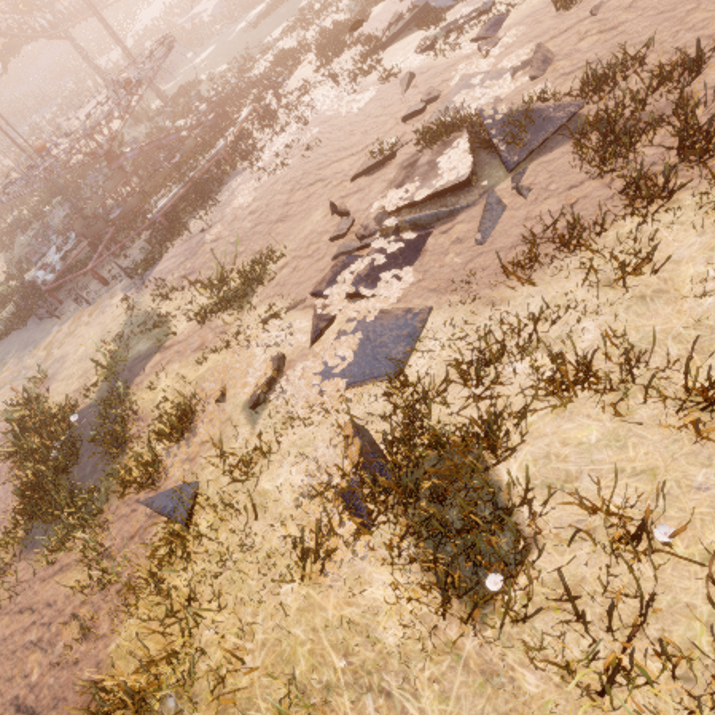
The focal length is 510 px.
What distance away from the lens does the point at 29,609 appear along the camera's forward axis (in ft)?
25.6

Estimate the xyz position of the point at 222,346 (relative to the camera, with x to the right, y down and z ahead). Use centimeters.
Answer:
(-284, -23, 1027)

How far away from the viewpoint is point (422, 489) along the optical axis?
533 cm

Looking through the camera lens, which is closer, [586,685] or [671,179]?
[586,685]

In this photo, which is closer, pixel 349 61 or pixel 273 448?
pixel 273 448

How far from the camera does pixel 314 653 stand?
4.68 meters

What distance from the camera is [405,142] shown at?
1213 cm

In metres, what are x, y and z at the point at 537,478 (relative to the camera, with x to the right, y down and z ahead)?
(1.73, 1.19, 5.22)

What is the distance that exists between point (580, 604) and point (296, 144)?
14.2m

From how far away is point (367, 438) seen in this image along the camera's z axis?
22.1 feet

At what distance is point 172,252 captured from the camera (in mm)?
15022

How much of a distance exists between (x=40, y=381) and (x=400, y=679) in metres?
14.2

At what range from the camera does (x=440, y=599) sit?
4.86 metres

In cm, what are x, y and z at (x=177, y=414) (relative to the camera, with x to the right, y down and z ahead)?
(-343, 109, 930)

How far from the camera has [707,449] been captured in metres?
4.97

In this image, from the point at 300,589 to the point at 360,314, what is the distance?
4.76 meters

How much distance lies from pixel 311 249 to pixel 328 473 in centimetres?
615

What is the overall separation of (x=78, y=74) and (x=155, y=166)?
45631mm

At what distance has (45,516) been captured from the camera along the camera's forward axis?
9.36 metres

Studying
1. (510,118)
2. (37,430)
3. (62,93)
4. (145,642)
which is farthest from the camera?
(62,93)

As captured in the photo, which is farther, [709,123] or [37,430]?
[37,430]

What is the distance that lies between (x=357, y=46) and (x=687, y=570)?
19.9 m

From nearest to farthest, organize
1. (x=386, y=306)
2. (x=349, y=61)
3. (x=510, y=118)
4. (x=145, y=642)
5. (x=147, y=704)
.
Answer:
(x=147, y=704) < (x=145, y=642) < (x=386, y=306) < (x=510, y=118) < (x=349, y=61)
